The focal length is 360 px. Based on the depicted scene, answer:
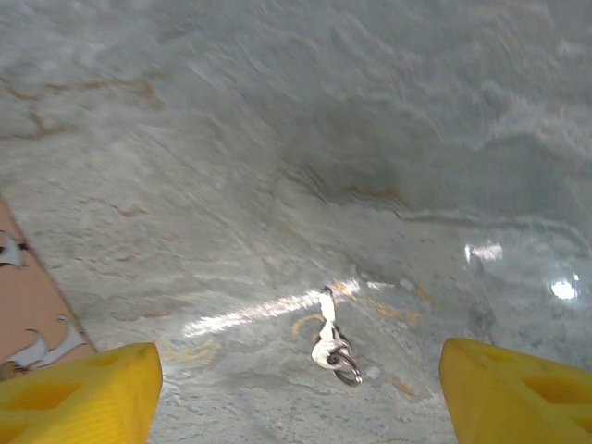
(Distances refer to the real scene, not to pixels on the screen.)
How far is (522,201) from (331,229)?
0.216 feet

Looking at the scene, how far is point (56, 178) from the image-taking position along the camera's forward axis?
0.491 ft

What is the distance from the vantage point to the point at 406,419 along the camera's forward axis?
149 mm

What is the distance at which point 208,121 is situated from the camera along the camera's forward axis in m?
0.133

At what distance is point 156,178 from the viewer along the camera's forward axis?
0.142 m

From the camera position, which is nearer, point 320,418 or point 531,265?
point 531,265

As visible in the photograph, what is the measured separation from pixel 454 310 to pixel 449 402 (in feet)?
0.169

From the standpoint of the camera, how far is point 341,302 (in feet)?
0.468

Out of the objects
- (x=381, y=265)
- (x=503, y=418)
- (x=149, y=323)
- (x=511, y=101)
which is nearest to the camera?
(x=503, y=418)

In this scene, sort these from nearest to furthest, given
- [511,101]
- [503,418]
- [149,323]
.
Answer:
1. [503,418]
2. [511,101]
3. [149,323]

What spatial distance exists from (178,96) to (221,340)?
0.101m

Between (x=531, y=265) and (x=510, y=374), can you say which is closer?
(x=510, y=374)

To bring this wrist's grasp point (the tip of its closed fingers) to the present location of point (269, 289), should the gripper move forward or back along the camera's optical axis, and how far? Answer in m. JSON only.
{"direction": "forward", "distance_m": 0.053}

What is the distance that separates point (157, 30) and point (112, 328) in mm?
127

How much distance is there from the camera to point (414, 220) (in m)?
0.130

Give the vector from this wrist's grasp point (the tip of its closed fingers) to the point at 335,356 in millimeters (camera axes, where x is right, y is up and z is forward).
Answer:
(14, -19, 52)

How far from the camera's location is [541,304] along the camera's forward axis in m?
0.129

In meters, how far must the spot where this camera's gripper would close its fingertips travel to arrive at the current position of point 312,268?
0.051

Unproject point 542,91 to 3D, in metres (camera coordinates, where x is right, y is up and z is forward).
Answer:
(0.076, 0.040, 0.111)

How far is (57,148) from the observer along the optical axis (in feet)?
0.480

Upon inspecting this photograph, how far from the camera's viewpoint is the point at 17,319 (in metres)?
0.142

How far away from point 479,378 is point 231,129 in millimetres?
108

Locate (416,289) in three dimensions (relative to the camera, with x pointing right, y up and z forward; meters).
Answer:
(0.045, -0.026, 0.136)

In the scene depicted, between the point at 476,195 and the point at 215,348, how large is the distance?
122 mm

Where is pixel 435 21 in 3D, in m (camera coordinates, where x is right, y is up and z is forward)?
(0.043, 0.062, 0.111)

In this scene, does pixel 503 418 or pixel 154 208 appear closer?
pixel 503 418

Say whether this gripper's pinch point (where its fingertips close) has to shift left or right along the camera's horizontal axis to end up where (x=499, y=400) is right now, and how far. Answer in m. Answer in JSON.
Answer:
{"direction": "right", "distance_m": 0.037}
